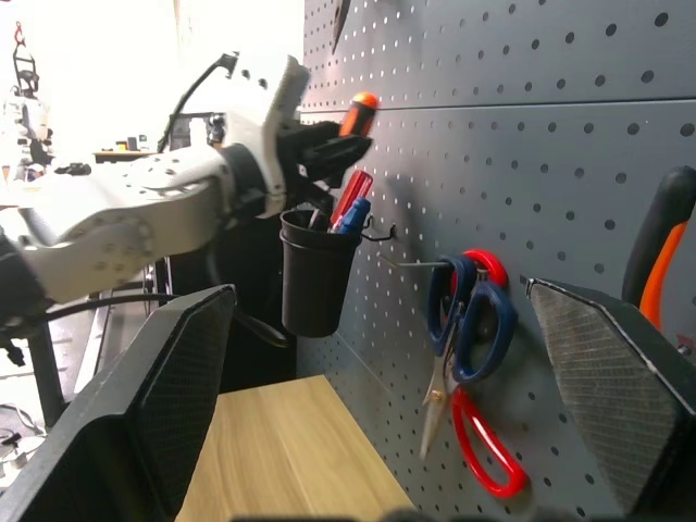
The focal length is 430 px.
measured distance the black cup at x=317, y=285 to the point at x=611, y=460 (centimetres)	34.8
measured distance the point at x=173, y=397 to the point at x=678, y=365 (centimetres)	8.1
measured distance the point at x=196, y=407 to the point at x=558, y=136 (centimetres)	23.7
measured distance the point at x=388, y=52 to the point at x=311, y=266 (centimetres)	21.6
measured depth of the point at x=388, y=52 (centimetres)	40.4
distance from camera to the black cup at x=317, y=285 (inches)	16.3
